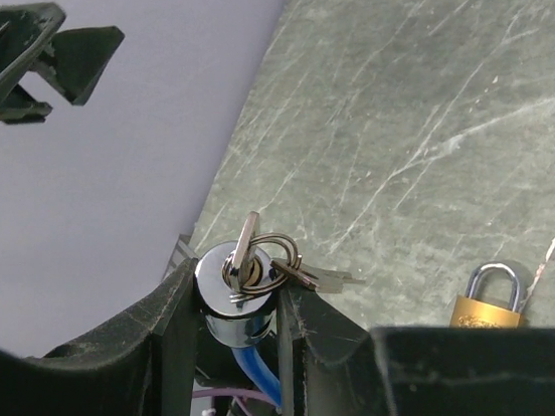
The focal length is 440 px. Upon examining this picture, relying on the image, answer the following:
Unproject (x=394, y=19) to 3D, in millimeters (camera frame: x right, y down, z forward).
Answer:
(131, -212, 499)

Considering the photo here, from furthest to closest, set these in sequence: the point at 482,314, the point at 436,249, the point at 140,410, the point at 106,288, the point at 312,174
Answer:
the point at 106,288 → the point at 312,174 → the point at 436,249 → the point at 482,314 → the point at 140,410

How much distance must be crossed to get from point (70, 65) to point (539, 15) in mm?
394

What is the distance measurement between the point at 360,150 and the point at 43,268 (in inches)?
19.61

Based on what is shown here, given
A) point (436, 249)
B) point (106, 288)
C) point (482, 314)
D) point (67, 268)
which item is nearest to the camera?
point (482, 314)

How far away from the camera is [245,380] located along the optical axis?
0.475 m

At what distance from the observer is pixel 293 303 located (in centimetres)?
10.1

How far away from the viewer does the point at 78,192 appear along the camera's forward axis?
63.7 cm

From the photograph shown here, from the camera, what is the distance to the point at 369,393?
3.7 cm

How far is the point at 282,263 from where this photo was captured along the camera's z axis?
0.132 meters

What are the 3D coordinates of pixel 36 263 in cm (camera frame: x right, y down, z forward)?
(-36.3, 8.4, 63.7)

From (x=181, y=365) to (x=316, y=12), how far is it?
24.27 inches

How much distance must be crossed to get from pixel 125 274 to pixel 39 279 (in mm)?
130

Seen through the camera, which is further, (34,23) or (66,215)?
(66,215)

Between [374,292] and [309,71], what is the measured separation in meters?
0.325

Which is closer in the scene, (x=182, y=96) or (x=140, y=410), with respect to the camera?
(x=140, y=410)

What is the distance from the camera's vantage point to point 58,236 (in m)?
0.642

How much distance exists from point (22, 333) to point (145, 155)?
33.8 cm

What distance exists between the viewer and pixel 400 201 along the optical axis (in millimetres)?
427

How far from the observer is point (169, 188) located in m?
0.712

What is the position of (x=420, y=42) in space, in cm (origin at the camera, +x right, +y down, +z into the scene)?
(14.9, -17.2, 46.2)

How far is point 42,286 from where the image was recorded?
651 millimetres

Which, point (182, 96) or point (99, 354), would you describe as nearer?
point (99, 354)
